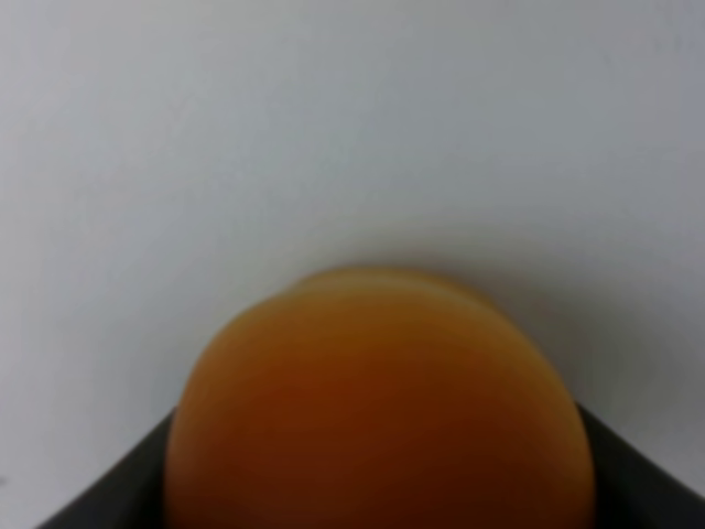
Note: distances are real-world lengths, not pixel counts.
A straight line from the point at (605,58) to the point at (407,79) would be 1.3 inches long.
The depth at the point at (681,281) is 4.6 inches.
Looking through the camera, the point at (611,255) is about 4.6 inches away.
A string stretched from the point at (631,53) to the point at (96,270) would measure 3.9 inches.
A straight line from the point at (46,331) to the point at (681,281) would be 4.5 inches long.
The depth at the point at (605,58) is 4.3 inches.
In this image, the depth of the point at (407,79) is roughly 4.4 inches.
